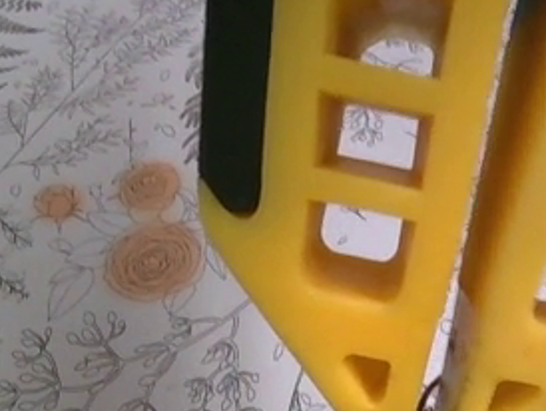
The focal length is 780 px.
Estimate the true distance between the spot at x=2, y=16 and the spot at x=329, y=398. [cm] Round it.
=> 41 centimeters.
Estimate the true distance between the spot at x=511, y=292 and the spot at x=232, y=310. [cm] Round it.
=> 24 centimeters.
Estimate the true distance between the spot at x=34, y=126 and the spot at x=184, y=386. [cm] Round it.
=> 16 centimeters.
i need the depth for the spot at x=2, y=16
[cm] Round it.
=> 45 centimeters.
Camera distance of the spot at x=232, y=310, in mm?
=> 308 millimeters.
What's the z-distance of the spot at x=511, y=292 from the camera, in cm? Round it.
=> 7 centimeters.
